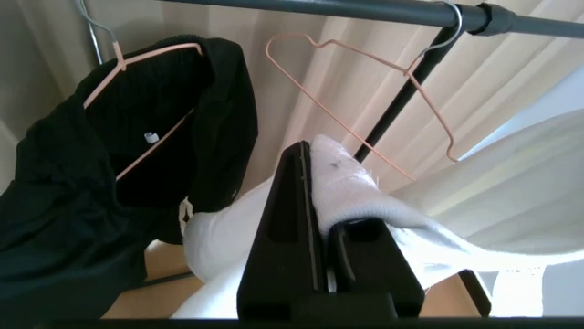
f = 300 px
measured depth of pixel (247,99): 56.4cm.
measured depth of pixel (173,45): 36.0cm.
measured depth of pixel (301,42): 64.1cm.
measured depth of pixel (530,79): 102.8cm.
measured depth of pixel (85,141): 29.6cm.
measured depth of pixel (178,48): 37.9cm.
